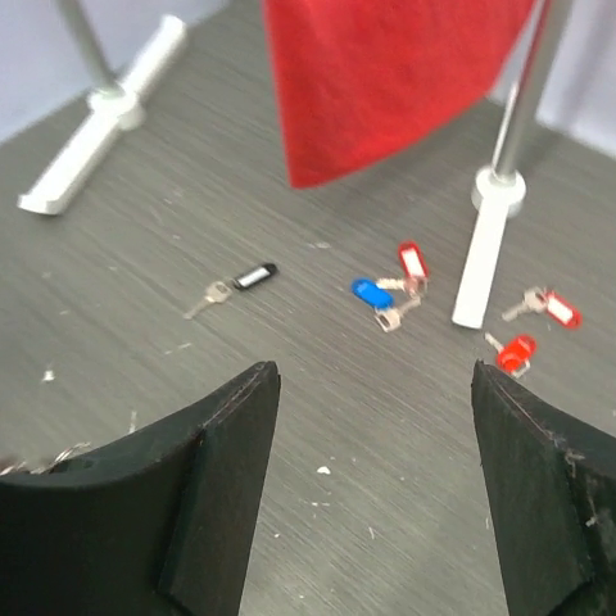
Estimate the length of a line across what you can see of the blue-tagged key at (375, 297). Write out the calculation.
Physical size ~ 4.7 cm
Edges: (354, 281), (389, 307)
Size in the image = sqrt((389 - 354)**2 + (307 - 281)**2) = 44 px
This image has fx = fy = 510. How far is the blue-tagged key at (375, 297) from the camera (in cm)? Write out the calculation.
Distance = focal length * physical size / size in the image = 510 * 4.7 / 44 = 54.5 cm
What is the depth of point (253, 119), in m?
0.649
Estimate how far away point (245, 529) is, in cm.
11.5
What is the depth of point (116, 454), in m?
0.080
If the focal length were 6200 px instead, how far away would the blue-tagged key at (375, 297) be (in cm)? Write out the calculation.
Distance = focal length * physical size / size in the image = 6200 * 4.7 / 44 = 662.3 cm
